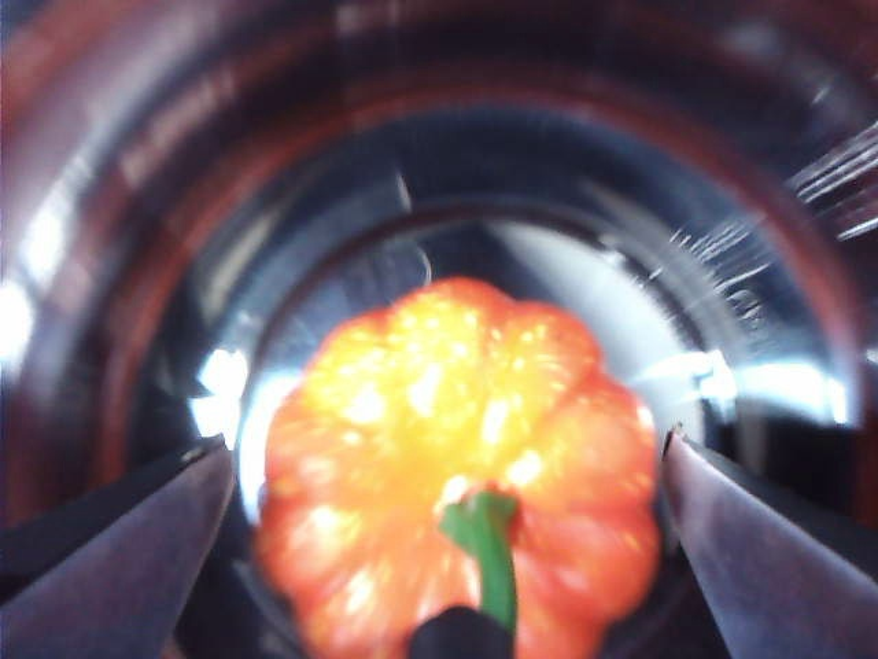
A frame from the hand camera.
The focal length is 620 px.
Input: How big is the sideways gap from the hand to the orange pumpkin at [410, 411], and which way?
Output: 0.007 m left
